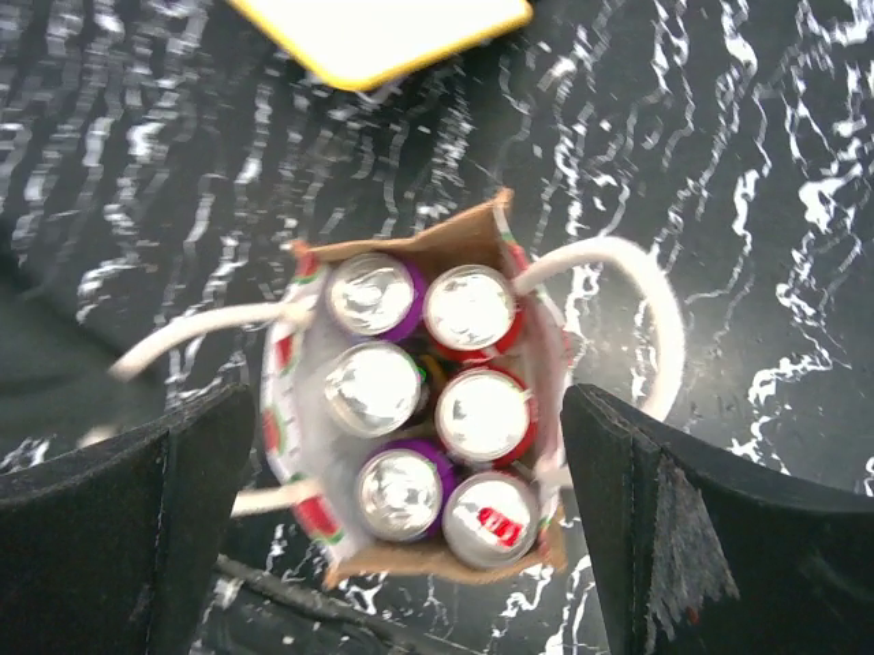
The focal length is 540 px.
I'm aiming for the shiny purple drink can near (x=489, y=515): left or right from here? right
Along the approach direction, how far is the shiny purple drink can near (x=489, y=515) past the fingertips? 3 cm
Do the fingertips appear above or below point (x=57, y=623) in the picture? above
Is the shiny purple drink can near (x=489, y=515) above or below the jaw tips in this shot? below
